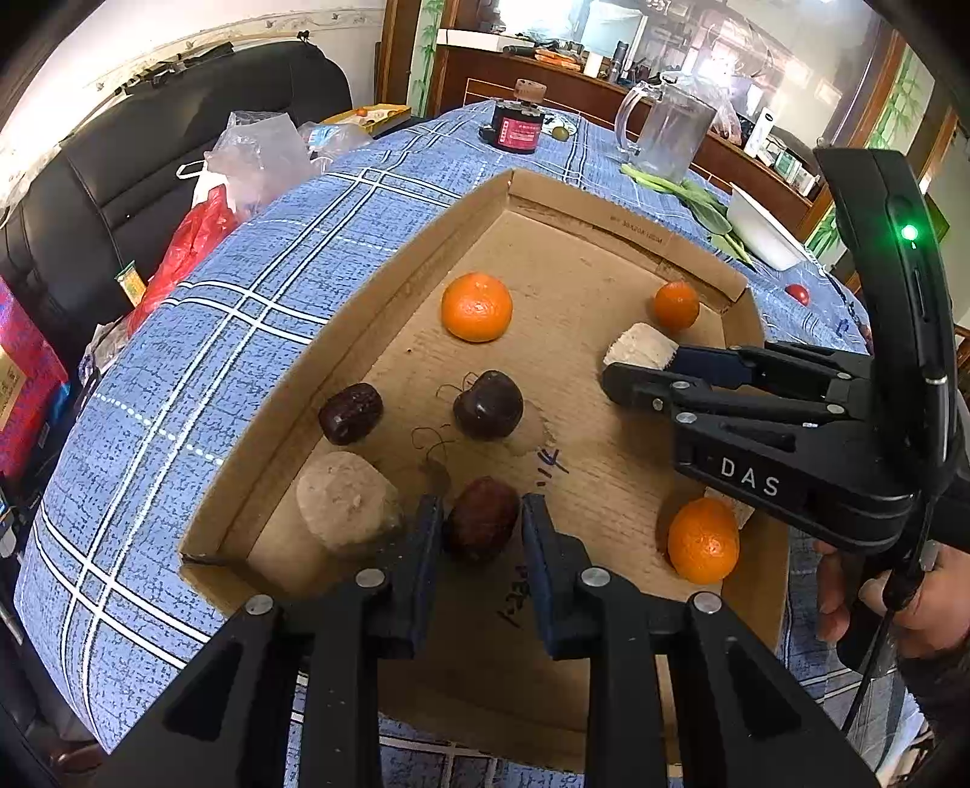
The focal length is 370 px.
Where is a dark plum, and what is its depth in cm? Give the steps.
Position in the image: (488, 405)
Edge pixels: (465, 433), (515, 383)
Apparent size = √((515 - 465)² + (433 - 383)²) = 71 px
Actual size ≈ 2.8 cm
Distance = focal length × actual size / apparent size = 370 × 2.8 / 71 = 14.6 cm
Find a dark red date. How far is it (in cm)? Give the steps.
Position in the image: (484, 520)
Edge pixels: (465, 563), (496, 479)
Apparent size = √((496 - 465)² + (563 - 479)²) = 90 px
Actual size ≈ 3.0 cm
Distance = focal length × actual size / apparent size = 370 × 3.0 / 90 = 12.3 cm
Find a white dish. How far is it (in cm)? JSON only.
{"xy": [764, 231], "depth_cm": 30.9}
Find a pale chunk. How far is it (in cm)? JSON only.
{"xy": [346, 500], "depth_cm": 10.0}
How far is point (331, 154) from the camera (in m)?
0.681
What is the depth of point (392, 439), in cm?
14.5
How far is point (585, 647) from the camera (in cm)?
6.3
